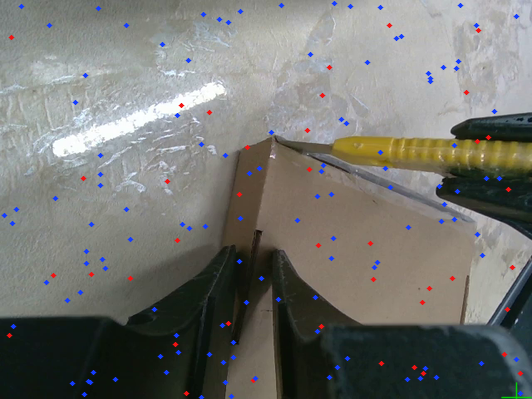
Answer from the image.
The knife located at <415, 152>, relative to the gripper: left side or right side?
right

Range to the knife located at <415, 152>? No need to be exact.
around 109 mm

